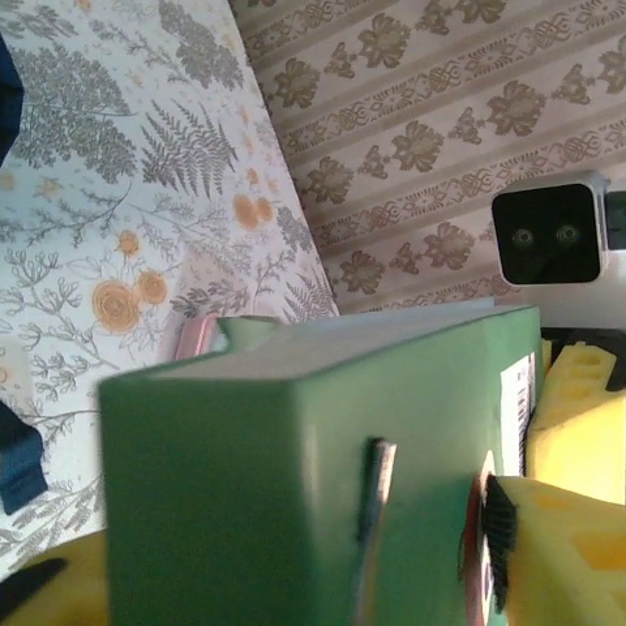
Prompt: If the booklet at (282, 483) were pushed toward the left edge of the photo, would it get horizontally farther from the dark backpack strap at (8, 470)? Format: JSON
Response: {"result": "no"}

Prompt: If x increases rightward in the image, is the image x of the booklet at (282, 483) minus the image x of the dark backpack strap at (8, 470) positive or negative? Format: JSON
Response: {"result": "positive"}

